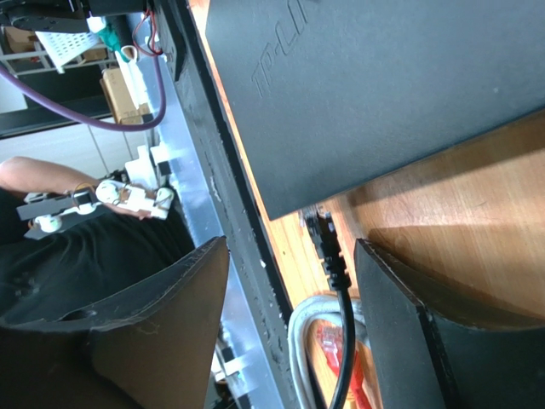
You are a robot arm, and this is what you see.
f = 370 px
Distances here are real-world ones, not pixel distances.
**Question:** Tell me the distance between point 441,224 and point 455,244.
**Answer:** 0.007 metres

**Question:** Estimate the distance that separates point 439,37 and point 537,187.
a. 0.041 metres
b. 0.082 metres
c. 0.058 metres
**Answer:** a

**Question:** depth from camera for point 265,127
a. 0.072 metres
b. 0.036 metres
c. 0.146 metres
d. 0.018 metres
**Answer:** c

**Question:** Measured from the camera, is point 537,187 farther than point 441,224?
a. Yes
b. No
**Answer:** b

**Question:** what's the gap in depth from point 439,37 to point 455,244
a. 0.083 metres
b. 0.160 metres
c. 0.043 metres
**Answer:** c

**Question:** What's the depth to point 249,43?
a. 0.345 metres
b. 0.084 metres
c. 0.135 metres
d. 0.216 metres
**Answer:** c

